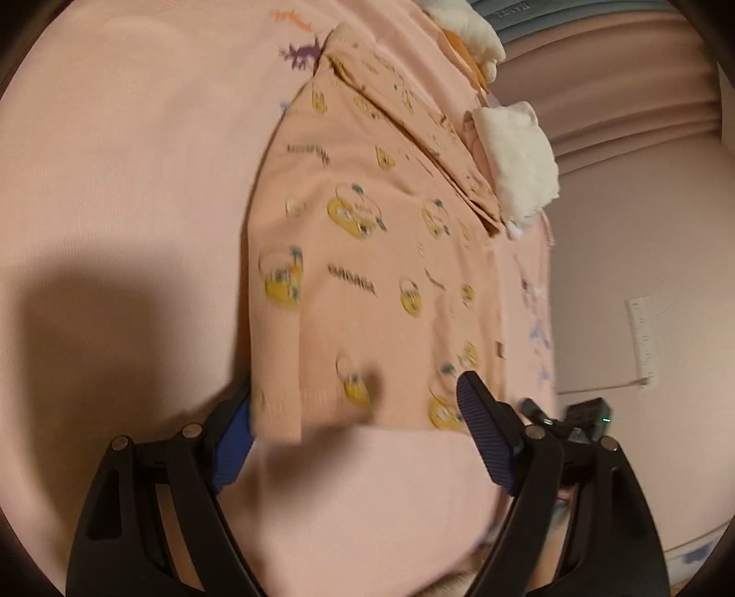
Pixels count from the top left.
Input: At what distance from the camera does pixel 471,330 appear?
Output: about 26.0 cm
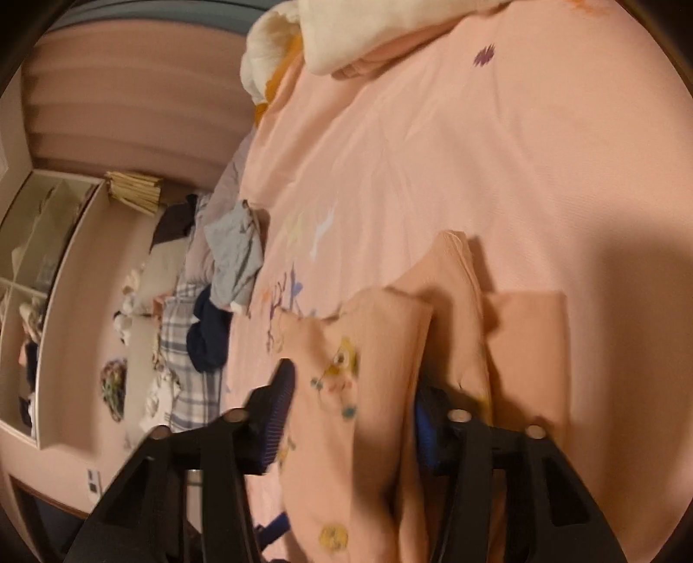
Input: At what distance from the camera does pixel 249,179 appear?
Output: about 51.3 cm
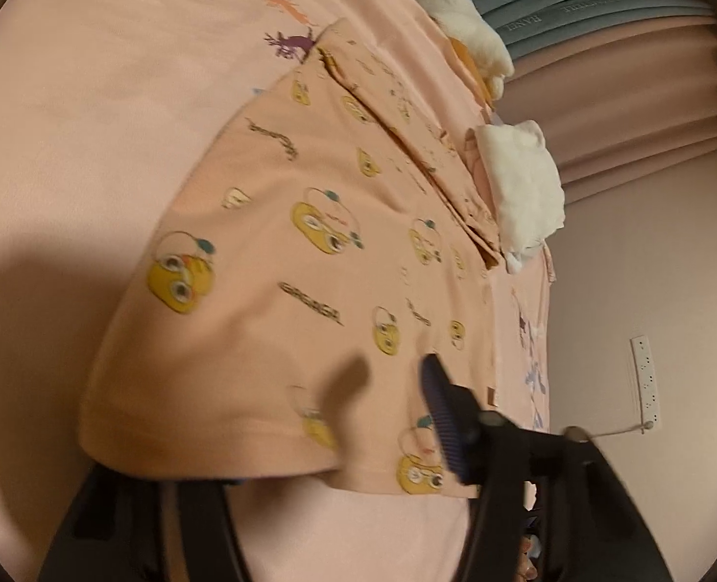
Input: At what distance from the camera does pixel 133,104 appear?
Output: about 7.6 cm
